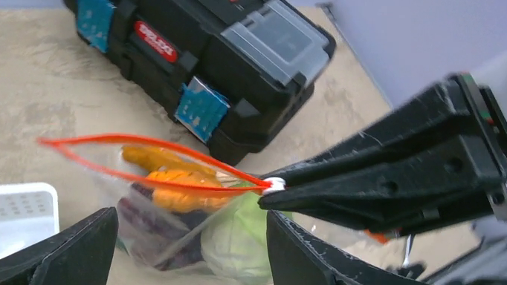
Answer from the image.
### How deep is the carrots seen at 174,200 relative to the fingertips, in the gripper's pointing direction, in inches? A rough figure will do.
2

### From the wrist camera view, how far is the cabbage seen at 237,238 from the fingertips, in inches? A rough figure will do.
4

